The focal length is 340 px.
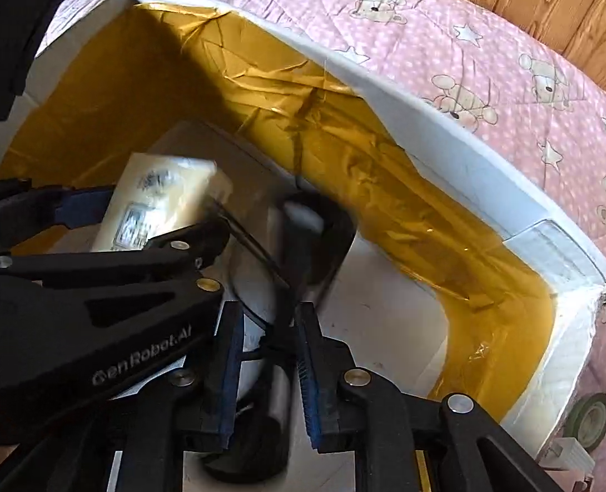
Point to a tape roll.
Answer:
[592,420]

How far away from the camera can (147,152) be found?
20.2 centimetres

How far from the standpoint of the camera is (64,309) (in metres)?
0.061

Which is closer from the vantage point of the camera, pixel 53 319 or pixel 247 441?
pixel 53 319

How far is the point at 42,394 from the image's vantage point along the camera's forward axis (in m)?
0.047

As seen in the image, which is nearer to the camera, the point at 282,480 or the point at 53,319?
the point at 53,319

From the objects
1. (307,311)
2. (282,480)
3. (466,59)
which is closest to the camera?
(307,311)

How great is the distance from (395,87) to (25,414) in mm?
118

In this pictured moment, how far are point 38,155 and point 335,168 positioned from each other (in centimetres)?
15.0

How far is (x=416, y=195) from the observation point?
0.122 meters

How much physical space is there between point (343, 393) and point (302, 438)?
116mm

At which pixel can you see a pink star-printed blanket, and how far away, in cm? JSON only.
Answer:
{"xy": [545, 114], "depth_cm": 22.3}

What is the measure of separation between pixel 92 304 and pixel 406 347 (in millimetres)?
161

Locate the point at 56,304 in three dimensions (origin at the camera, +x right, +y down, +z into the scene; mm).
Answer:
(-54, 14, 61)

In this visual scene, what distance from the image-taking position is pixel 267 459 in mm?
165

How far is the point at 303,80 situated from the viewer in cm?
10.6

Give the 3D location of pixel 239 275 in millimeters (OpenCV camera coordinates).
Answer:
(-36, 17, 192)

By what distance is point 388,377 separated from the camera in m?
0.177

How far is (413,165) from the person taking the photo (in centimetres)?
10.8
